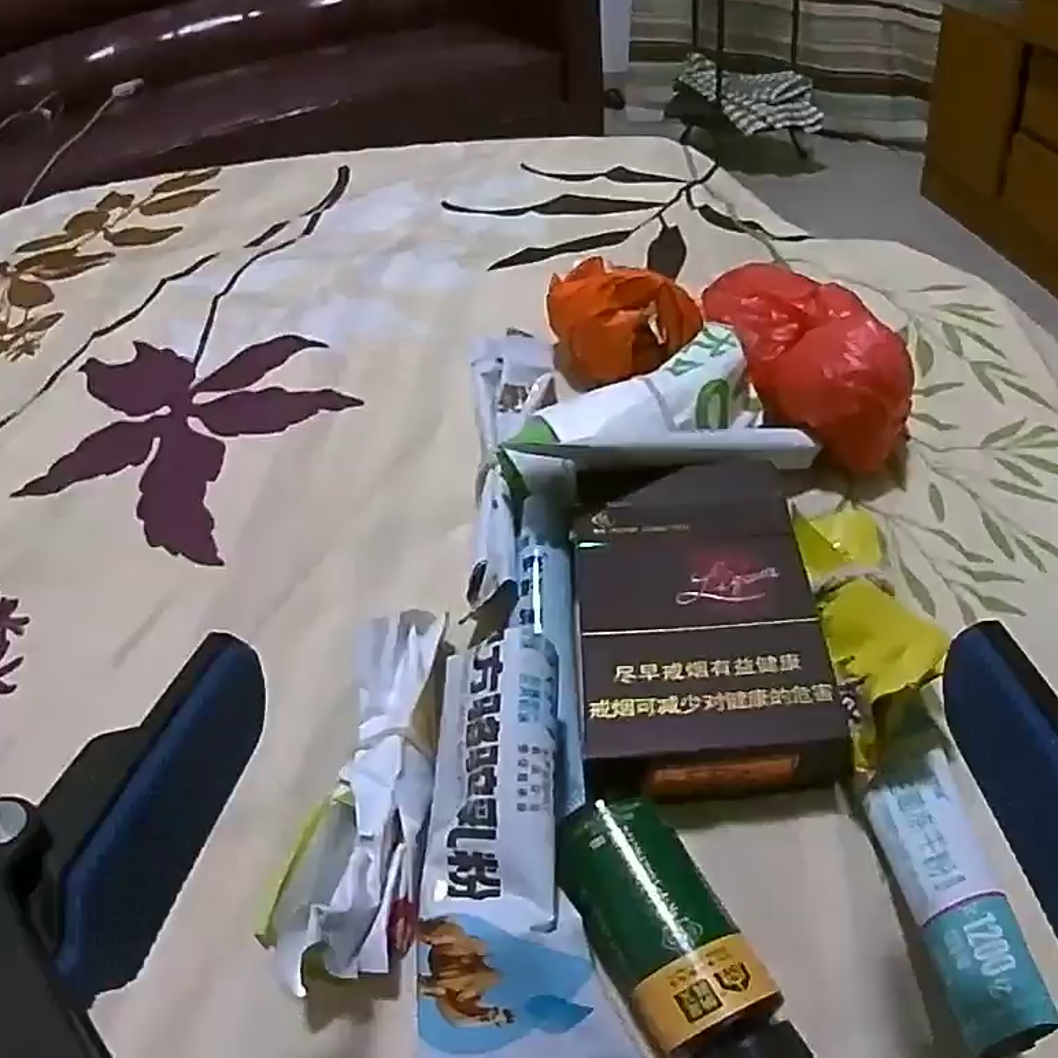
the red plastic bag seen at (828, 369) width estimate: 4.4 cm
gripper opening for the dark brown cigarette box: 5.4 cm
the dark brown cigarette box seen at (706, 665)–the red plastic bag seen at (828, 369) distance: 10.4 cm
